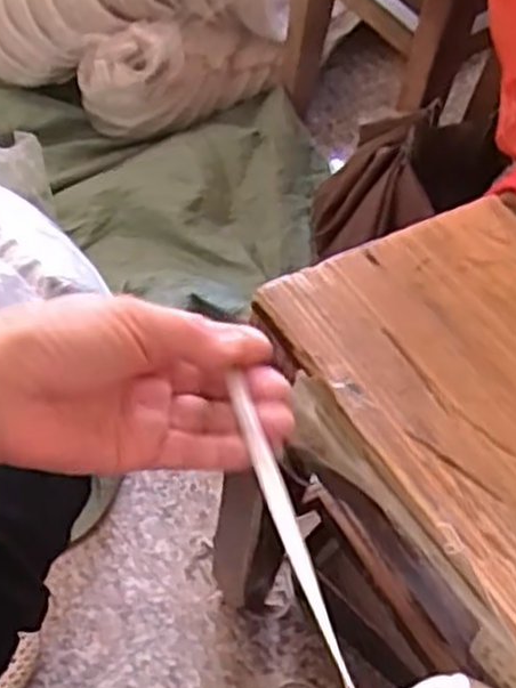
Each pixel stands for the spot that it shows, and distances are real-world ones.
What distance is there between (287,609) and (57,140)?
0.640 meters

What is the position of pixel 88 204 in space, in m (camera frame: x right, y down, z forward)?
(-0.201, -0.162, 1.032)

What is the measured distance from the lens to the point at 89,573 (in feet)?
2.670

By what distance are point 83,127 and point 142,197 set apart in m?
0.153

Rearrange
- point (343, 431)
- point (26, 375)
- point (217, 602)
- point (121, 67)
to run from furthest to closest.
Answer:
point (121, 67) > point (217, 602) > point (343, 431) > point (26, 375)

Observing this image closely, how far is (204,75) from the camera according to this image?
107.9 cm

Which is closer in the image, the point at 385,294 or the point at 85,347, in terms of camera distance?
the point at 85,347

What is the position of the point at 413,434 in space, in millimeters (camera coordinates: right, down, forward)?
(71, 42, 404)

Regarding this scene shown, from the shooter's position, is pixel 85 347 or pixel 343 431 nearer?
pixel 85 347

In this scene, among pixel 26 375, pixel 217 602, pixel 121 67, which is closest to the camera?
pixel 26 375

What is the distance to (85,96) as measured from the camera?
3.420 feet

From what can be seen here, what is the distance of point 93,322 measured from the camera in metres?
0.361

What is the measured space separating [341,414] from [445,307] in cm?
8.6

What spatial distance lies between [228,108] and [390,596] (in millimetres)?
702

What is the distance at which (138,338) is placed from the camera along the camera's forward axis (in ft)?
1.217

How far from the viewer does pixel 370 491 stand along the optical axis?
0.401 metres

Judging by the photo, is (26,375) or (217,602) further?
(217,602)

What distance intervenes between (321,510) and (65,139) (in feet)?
2.007

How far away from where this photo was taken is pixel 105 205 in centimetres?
103.1

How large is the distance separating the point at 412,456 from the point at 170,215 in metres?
0.668

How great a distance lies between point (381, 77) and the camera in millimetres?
1268

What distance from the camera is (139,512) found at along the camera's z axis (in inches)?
33.98

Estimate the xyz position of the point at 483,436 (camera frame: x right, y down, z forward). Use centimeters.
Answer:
(10.4, 4.4, 40.9)
